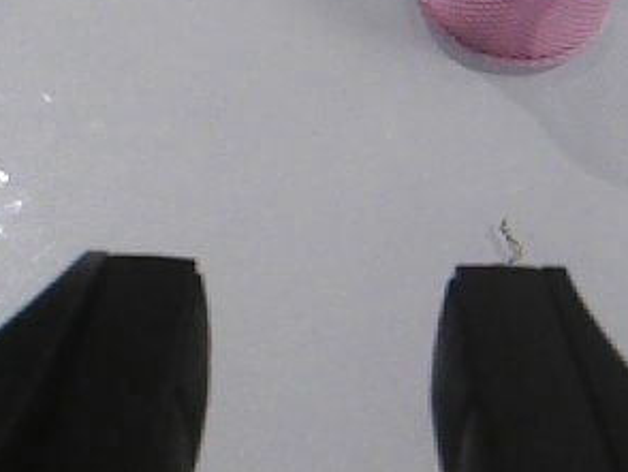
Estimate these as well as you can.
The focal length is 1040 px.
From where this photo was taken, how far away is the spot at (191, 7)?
0.419 meters
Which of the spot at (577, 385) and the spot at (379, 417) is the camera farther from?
the spot at (379, 417)
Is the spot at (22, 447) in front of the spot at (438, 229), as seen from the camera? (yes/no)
yes
